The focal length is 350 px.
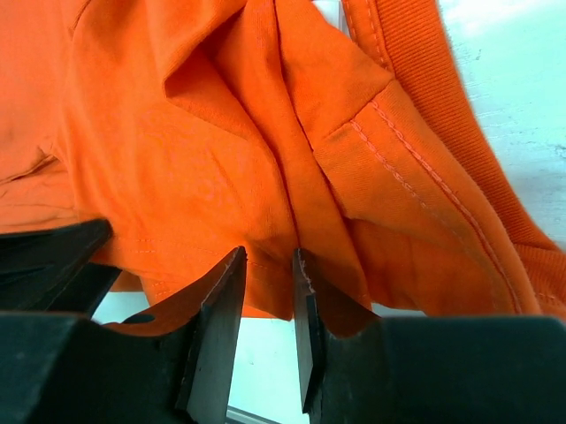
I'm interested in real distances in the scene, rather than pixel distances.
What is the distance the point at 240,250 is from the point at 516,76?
0.353 ft

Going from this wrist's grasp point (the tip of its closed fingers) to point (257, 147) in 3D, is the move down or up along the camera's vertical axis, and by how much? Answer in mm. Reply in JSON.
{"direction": "up", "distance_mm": 42}

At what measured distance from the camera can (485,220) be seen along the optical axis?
3.48 inches

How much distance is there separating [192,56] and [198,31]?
13 millimetres

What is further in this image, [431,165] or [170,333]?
[431,165]

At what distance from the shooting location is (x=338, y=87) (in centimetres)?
10.4

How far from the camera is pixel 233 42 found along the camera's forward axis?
12.1cm

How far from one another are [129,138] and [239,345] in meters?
0.144

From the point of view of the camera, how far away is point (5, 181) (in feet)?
0.967

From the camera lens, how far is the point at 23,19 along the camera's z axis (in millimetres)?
195

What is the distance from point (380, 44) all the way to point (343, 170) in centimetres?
4.0

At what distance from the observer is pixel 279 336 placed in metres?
0.201

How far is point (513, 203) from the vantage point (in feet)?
0.354

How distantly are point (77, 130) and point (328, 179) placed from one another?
15.6 centimetres

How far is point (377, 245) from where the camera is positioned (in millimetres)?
128

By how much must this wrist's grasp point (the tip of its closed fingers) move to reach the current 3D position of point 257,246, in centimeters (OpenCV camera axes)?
(-0.5, -0.4, 0.6)

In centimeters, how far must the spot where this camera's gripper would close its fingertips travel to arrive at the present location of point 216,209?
3.3

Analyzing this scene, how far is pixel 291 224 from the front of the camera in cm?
14.0

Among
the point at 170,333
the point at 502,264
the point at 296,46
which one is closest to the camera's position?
the point at 170,333

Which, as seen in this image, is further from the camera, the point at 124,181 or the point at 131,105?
the point at 124,181

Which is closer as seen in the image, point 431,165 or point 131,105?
point 431,165

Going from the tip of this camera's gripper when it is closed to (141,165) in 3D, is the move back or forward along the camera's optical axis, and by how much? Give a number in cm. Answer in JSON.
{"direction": "forward", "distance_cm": 2.7}

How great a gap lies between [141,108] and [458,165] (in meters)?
0.141

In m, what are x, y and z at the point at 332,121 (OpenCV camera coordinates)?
(0.015, -0.030, 0.108)

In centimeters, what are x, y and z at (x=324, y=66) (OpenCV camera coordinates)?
(1.2, -4.6, 10.5)

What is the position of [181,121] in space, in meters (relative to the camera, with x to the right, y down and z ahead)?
(-0.045, -0.042, 0.153)

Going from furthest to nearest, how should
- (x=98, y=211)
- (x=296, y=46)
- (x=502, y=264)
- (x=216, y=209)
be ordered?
(x=98, y=211) > (x=216, y=209) > (x=296, y=46) > (x=502, y=264)
